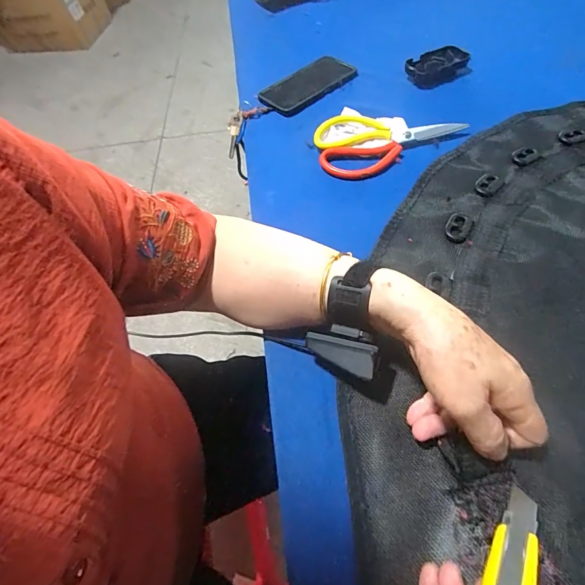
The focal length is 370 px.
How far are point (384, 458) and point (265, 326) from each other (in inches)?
6.00

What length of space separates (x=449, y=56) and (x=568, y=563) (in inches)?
25.51

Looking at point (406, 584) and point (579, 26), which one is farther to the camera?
point (579, 26)

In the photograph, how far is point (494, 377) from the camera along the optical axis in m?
0.246

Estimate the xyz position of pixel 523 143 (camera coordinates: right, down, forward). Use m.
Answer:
(0.316, -0.203, 0.458)

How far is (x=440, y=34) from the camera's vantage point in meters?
0.826

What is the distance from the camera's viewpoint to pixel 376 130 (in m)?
0.492

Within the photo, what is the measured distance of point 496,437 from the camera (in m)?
0.257

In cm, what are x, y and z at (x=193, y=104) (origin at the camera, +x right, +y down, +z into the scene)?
(-50.9, -99.3, 189.0)

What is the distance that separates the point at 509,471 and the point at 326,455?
13.8 cm

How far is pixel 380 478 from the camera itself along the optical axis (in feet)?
1.002

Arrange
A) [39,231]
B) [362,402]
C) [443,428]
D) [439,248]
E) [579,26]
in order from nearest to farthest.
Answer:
[39,231], [443,428], [362,402], [439,248], [579,26]

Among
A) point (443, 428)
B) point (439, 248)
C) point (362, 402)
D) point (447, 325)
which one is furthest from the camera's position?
point (439, 248)

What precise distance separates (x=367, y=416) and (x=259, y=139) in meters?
0.408

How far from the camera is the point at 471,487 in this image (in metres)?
0.285

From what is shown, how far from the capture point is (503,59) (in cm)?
78.9

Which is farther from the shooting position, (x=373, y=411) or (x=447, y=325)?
(x=373, y=411)

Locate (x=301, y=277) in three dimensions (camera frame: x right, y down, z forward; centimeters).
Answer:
(1.0, -1.5, 32.4)

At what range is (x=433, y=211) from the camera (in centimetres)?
42.0

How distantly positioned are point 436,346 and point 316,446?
5.39 inches

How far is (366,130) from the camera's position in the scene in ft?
1.629

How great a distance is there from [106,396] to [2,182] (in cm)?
14.1

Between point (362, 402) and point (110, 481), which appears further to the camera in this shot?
point (362, 402)
